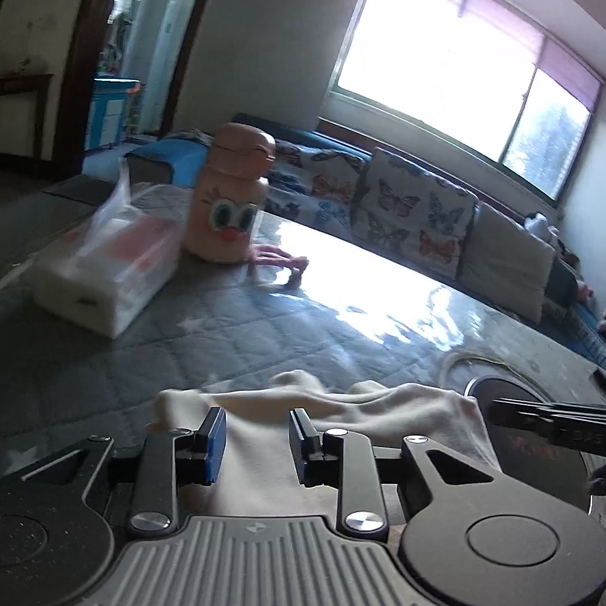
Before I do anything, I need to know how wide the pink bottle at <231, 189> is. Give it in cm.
~7.2 centimeters
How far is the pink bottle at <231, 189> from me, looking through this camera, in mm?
~355 millimeters
